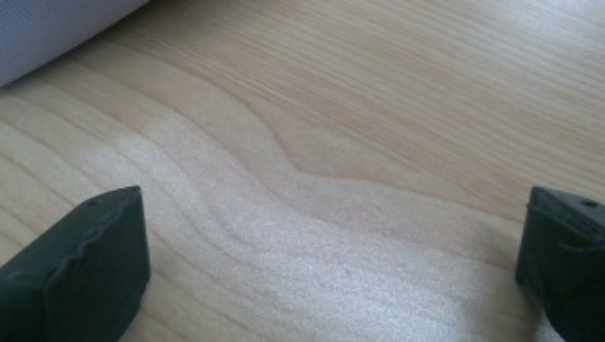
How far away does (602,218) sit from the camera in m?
0.071

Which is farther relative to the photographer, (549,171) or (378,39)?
(378,39)

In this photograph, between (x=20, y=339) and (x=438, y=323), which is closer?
(x=20, y=339)

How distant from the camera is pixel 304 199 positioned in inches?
4.25

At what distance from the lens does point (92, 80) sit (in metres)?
0.126

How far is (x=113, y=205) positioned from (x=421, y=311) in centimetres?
6.9

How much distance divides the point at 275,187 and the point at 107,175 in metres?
0.044

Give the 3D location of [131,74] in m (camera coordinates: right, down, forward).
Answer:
(-0.052, -0.029, 0.127)

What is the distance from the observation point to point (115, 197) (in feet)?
0.255

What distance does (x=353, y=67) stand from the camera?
0.130 meters

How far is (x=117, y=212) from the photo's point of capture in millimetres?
73

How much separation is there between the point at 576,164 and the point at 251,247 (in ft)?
0.292

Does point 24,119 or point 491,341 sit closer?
point 491,341

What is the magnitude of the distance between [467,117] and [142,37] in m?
0.103

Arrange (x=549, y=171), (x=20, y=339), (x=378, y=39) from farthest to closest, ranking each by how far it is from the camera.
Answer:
(x=378, y=39)
(x=549, y=171)
(x=20, y=339)

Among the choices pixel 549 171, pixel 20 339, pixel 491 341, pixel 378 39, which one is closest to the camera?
pixel 20 339

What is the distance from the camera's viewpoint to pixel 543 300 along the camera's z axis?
84 mm

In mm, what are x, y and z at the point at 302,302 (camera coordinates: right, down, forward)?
(0, 30, 95)

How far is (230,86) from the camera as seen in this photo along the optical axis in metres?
0.126

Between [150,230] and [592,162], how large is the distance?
4.61 inches

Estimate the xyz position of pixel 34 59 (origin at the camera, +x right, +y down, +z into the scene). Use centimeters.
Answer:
(-7.5, -3.1, 11.7)

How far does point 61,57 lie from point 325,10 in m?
0.086

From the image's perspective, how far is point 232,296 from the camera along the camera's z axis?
0.314 ft
